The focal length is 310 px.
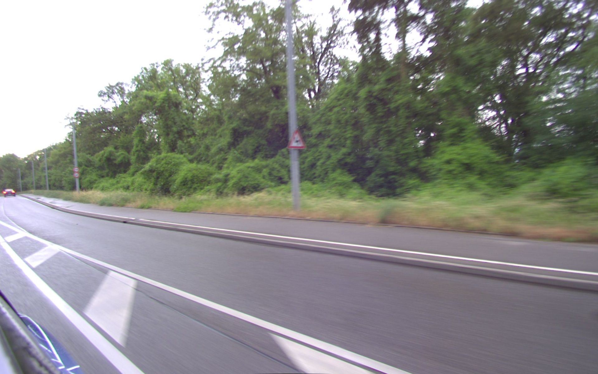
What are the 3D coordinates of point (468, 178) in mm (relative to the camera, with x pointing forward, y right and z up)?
(13067, 7326, 296)

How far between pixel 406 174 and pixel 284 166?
7.35m

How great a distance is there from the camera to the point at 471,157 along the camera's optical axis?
42.6 feet

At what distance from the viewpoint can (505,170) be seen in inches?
535

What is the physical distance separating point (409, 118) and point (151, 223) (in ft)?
42.8

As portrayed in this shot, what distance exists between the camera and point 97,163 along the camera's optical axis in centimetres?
4800

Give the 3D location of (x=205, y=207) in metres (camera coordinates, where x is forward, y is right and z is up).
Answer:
(15.27, -4.38, -1.03)

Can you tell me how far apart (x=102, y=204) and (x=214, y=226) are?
18333 millimetres

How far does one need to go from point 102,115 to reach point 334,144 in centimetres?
5234

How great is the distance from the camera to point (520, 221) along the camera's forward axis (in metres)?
7.52

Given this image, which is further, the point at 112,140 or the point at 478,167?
the point at 112,140

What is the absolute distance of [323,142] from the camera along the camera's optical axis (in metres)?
20.0

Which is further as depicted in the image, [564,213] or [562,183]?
[562,183]

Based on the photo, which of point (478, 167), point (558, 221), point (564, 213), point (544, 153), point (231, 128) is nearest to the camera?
point (558, 221)

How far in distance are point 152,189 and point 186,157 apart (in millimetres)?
4210

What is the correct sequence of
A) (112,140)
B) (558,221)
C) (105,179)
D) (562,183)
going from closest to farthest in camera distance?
(558,221) < (562,183) < (105,179) < (112,140)

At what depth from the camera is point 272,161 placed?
64.4 ft

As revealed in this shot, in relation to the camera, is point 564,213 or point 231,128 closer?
point 564,213

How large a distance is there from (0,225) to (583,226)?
70.8 ft

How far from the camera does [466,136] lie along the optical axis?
14897 mm

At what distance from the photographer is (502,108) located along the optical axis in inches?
691

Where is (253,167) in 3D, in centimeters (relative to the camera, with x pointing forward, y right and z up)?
(1857, -242, 107)

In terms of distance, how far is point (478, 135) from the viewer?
1464cm
